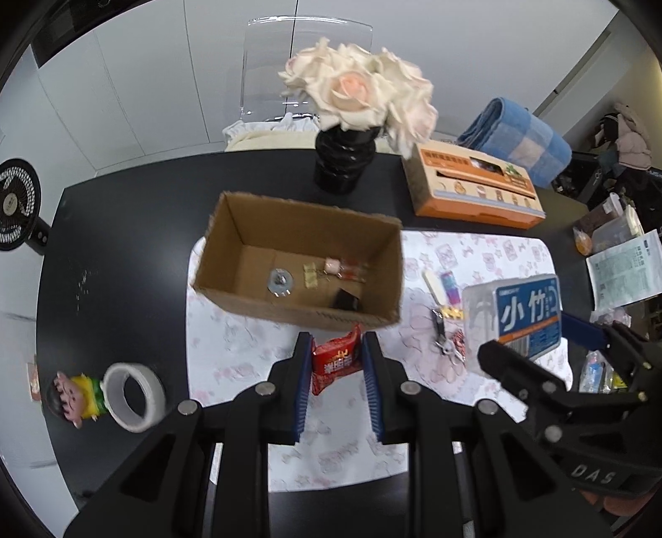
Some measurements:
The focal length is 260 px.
Which has the lower depth value, the spot at pixel x=158, y=397 or the spot at pixel x=215, y=73?
The nearer one is the spot at pixel x=158, y=397.

what is distance of the spot at pixel x=525, y=208 to the camera
Roughly is fine.
Its depth is about 419 mm.

How far back from the lens is the spot at pixel x=495, y=262? Roughly is fine.
Somewhere near 440 mm.

Along the viewing direction, how far away is the spot at pixel x=348, y=56? Roughly is fine.
It's roughly 222 mm from the lens.

What depth does the camera see the spot at pixel x=134, y=260 at? Roughly is fine.
Somewhere near 335 mm.

The spot at pixel x=367, y=212: more than 900 mm from the lens or not? (Y/N)
N.

